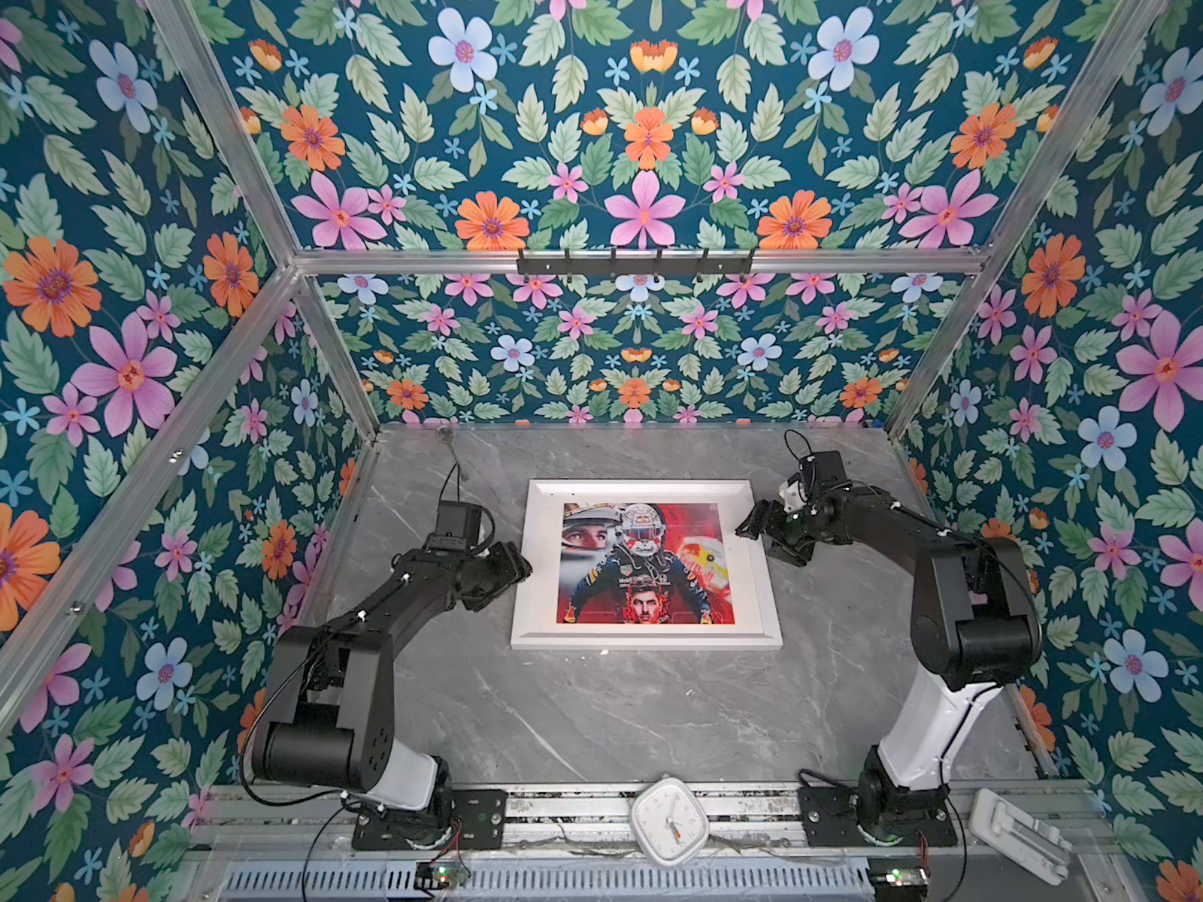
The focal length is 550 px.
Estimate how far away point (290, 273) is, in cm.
92.4
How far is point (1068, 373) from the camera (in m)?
0.811
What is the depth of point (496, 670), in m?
0.895
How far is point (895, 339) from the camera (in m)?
1.091
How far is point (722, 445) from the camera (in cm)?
119.3
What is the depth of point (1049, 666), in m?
0.852
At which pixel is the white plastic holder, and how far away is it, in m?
(997, 821), 0.728 m
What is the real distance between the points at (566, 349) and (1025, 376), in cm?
79.5
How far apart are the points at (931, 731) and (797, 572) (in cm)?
42.7
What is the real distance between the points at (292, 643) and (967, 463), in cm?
110.7
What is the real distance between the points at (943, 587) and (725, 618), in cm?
45.0
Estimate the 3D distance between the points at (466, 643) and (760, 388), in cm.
78.4
